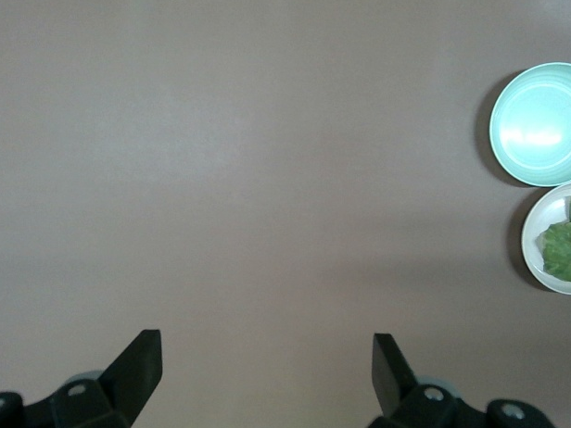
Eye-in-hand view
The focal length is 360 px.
- Need the farther of point (452, 409) and point (293, 229) from the camera. Reply in plain English.
- Point (293, 229) is more distant.
- Along the viewing direction, how far away is point (477, 37)? A rough figure will do. Reply in plain English.
- 59cm or so.
- Is the separation between point (25, 41) and the camera under 30cm? (Y/N)
- N
- What's the distance between point (477, 37) and point (518, 304)? A rough figure will do. Reply in plain English.
- My estimate is 47cm.
- Length of the straight line joining point (293, 229) and point (478, 169)? A rough figure will do. Reply in plain English.
- The distance is about 34cm.
- How far is point (25, 41) away from point (298, 269)? A rough figure will do. Reply in plain English.
- My estimate is 61cm.
